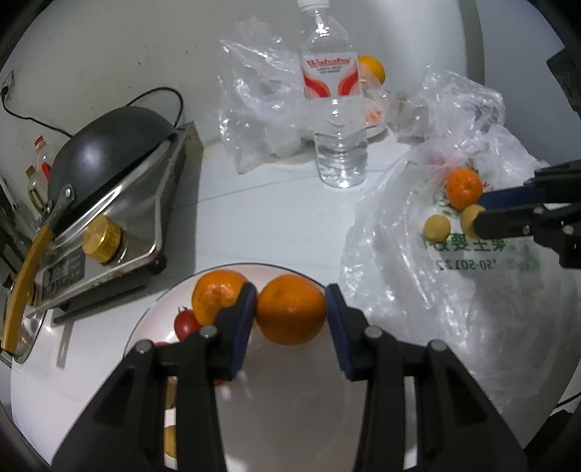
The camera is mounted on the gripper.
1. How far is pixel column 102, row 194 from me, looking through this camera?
20.9 centimetres.
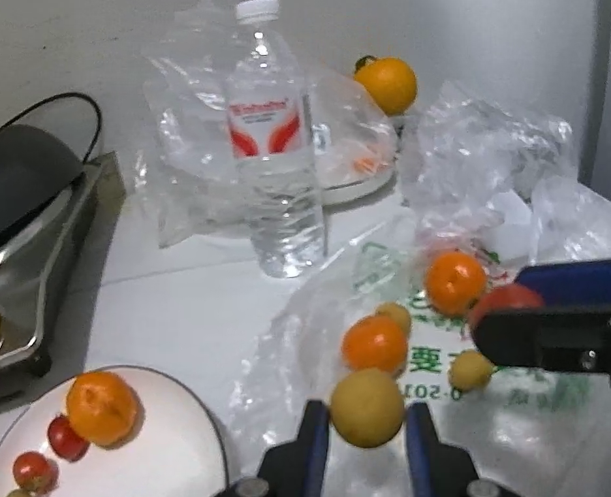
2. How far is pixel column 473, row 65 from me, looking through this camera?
65.0 centimetres.
